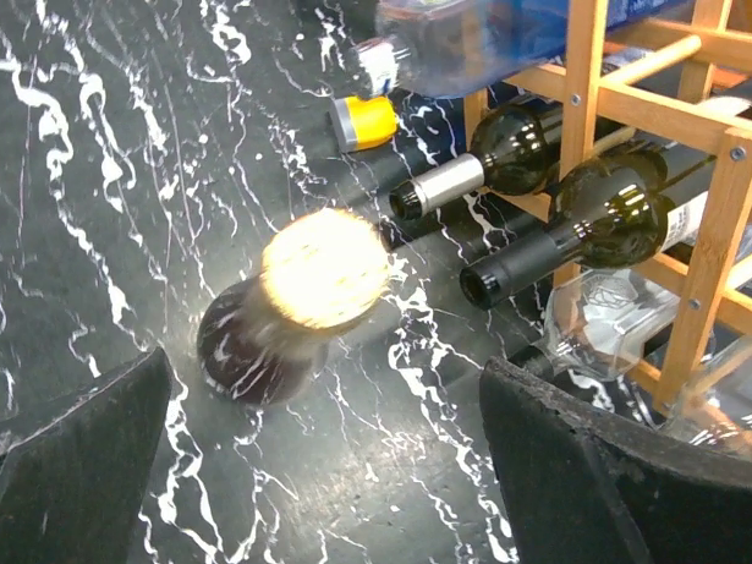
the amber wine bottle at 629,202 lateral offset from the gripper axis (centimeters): 18.0 right
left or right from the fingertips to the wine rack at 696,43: right
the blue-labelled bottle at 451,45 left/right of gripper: right
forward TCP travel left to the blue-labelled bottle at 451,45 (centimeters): 23.4
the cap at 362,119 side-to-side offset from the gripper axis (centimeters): 3.1 right
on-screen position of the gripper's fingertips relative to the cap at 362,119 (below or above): below
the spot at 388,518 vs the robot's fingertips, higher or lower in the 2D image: lower
